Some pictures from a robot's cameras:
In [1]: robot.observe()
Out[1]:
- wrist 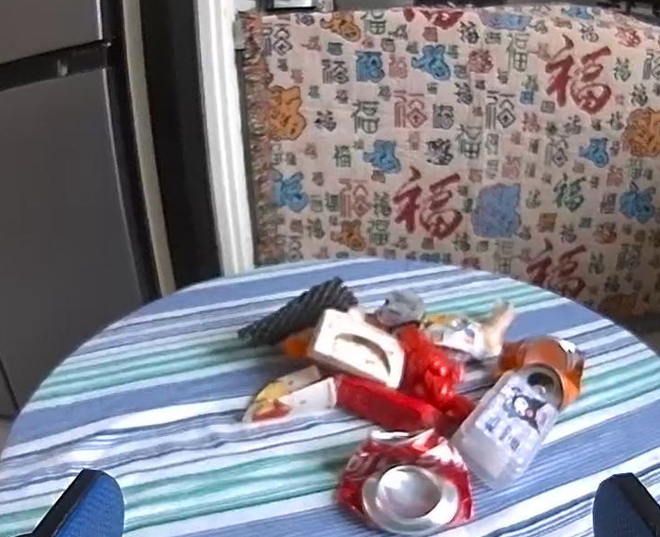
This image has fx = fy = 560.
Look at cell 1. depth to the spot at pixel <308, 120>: 0.90 m
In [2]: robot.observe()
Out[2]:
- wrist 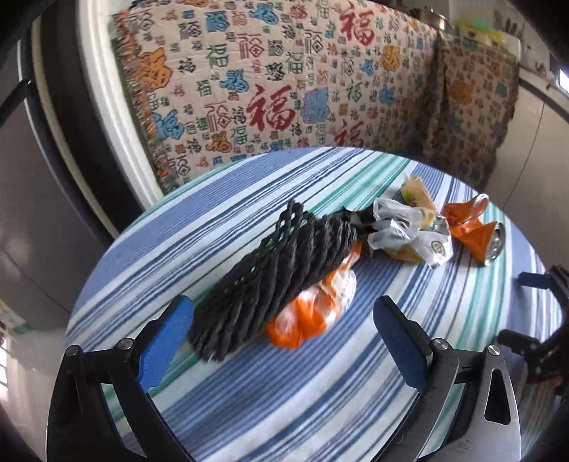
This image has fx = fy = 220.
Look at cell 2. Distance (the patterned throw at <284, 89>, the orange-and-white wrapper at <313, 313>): 0.48 m
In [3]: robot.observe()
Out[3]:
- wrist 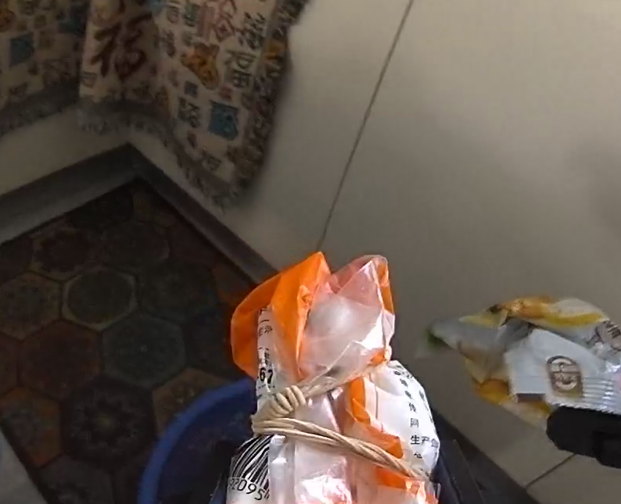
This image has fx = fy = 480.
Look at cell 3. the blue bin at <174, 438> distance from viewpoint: 0.35 m
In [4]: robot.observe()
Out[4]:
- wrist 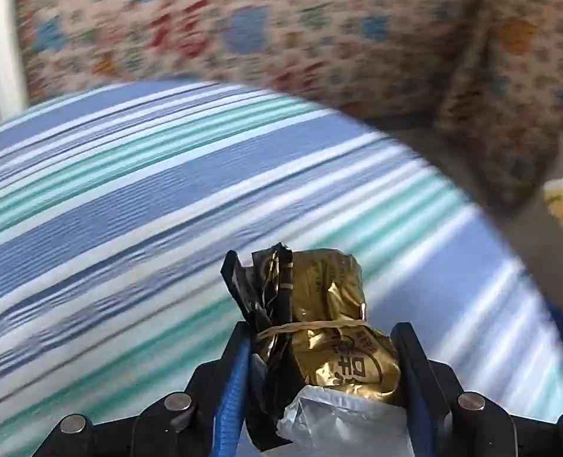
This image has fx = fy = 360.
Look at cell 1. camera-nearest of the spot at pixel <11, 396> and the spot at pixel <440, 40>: The spot at pixel <440, 40>
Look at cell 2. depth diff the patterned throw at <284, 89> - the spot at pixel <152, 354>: 0.36 m
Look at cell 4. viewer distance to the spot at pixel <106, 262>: 0.23 m
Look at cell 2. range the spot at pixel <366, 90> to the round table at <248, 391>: 0.69 m
